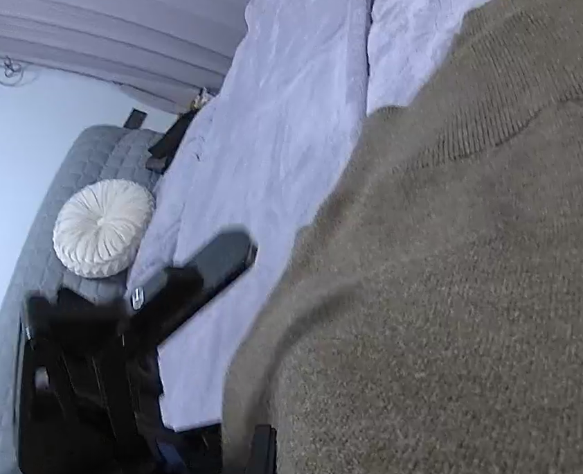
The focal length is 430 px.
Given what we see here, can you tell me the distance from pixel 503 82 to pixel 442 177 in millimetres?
57

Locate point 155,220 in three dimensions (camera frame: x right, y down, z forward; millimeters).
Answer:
(-410, -62, 1257)

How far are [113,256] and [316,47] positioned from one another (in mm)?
999

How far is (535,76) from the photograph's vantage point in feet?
0.516

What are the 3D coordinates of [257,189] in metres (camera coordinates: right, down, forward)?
(-0.037, -0.052, 0.461)

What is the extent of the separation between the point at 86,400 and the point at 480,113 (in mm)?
199

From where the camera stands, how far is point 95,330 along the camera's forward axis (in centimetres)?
11.0

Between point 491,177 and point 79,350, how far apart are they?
0.537ft

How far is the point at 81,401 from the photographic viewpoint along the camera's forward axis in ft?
0.381

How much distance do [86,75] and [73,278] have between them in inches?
52.81

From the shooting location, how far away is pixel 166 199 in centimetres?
123.4

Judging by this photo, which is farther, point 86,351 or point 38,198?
point 38,198

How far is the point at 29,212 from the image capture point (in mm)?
1561

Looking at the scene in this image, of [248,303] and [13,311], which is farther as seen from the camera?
[13,311]

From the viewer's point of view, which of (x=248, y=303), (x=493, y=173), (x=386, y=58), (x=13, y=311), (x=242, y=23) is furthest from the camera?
(x=242, y=23)

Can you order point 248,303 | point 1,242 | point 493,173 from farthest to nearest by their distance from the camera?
point 1,242 → point 248,303 → point 493,173

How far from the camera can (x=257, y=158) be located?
49.9 centimetres

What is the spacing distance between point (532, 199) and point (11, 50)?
8.286 ft

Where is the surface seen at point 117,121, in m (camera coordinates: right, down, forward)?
(-0.869, -0.623, 2.006)

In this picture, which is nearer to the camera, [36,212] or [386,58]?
[386,58]

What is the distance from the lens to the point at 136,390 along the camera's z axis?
130mm

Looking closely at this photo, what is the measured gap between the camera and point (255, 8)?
3.876ft

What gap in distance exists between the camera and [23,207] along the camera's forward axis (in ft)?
5.110
